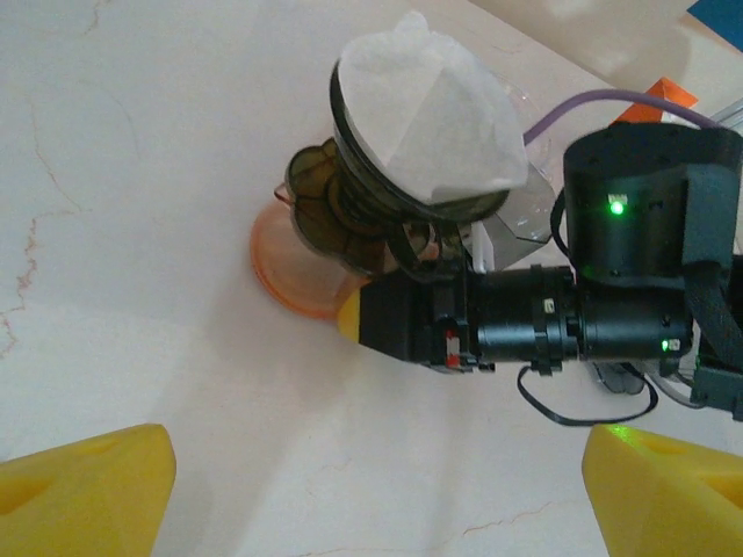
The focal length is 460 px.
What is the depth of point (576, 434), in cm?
42.0
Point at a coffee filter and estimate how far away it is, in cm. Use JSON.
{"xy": [430, 110], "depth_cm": 20.3}
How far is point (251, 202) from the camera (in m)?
0.35
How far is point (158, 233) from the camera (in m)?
0.30
